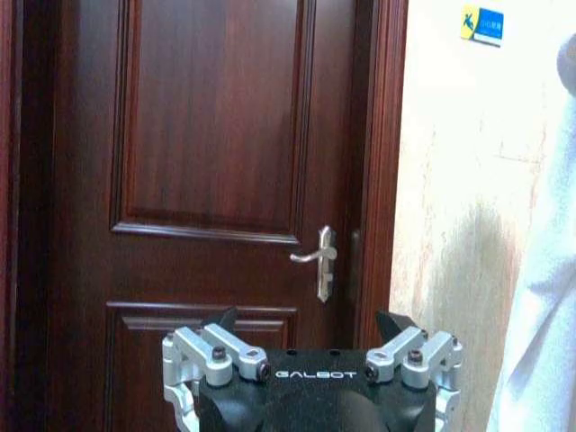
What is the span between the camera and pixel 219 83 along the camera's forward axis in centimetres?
69.7

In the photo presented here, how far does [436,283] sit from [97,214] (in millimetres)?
805

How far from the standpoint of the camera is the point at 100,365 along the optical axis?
0.664 metres

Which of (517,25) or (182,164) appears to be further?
(517,25)

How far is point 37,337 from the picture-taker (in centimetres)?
60.6

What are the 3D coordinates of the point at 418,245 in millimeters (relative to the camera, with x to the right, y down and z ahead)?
(302, 47, 701)

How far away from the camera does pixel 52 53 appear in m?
0.605

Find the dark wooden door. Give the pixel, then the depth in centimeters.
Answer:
[216, 162], 70.2 centimeters

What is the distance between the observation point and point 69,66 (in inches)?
24.77

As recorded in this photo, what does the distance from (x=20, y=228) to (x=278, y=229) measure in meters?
0.514

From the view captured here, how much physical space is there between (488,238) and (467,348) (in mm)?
217

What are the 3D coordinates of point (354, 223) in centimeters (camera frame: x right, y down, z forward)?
(14.9, 0.8, 71.0)

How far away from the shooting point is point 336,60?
75.0cm

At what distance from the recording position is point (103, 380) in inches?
26.26

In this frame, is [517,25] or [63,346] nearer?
[63,346]

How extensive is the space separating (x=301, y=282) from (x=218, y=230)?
0.229 m

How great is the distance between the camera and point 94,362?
0.662 metres
